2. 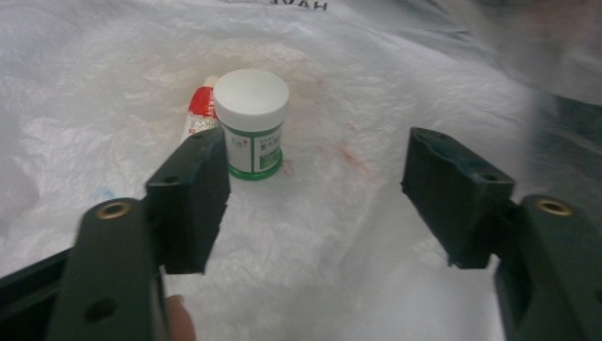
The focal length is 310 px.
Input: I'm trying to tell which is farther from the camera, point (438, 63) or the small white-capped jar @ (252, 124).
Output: Point (438, 63).
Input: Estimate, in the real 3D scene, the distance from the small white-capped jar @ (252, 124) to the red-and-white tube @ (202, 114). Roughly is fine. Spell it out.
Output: Six centimetres.
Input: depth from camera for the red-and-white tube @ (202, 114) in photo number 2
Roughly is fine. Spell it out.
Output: Twenty centimetres.
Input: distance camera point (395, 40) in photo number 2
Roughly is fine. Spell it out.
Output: Thirty-one centimetres.
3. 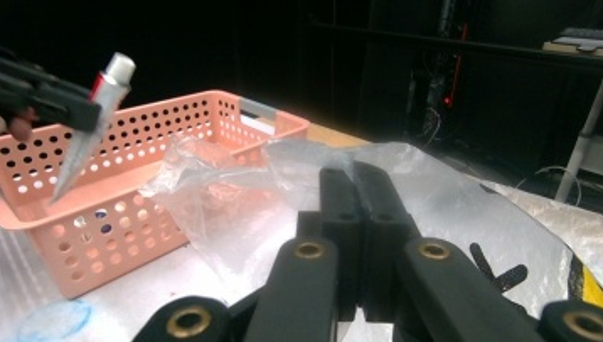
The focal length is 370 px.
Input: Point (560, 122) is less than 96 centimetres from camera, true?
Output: No.
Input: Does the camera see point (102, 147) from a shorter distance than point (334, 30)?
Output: Yes.
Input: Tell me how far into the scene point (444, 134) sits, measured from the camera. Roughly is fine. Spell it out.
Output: One hundred ninety-five centimetres.
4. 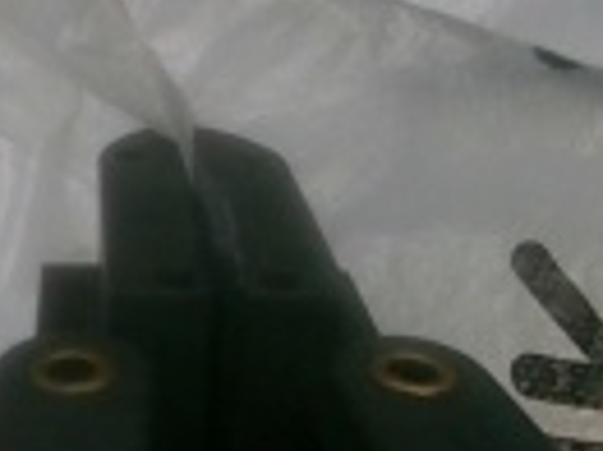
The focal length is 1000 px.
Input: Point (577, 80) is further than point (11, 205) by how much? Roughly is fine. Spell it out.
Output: Four centimetres.
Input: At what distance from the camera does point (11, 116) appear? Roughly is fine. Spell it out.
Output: Twenty-two centimetres.
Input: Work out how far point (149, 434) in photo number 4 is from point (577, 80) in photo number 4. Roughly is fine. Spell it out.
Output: Twenty centimetres.
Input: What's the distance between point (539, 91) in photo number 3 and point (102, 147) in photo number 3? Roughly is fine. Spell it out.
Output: One hundred sixty-three centimetres.
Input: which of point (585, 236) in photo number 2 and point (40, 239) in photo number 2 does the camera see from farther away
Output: Point (40, 239) in photo number 2.
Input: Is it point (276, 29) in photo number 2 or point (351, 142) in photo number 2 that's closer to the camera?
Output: Point (351, 142) in photo number 2.
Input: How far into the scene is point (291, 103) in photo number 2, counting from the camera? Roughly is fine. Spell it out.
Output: Twenty-four centimetres.
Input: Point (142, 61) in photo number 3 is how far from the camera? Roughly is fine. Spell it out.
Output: One hundred nineteen centimetres.
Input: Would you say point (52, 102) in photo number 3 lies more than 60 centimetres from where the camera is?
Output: No.
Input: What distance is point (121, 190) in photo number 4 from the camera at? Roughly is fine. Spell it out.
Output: Ten centimetres.
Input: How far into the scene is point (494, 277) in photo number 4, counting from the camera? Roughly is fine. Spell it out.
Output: Twenty centimetres.
